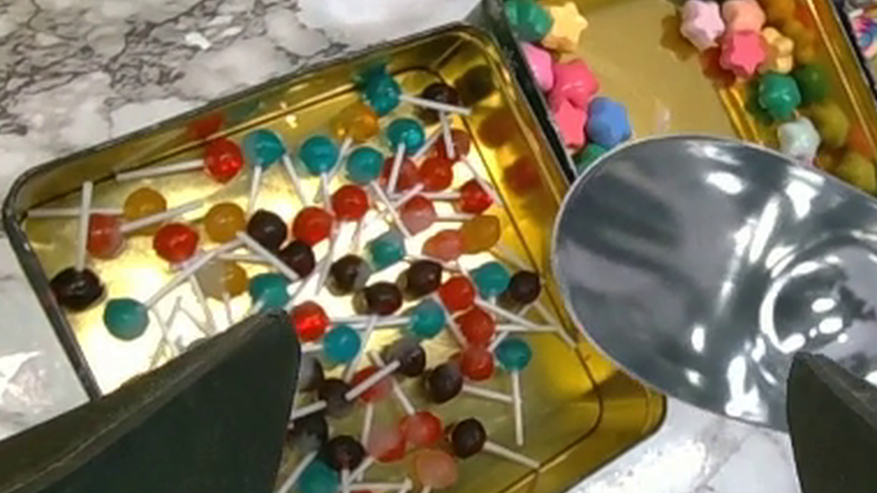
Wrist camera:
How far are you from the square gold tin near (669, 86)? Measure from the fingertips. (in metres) 0.307
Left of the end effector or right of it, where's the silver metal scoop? right
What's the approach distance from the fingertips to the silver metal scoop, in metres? 0.062
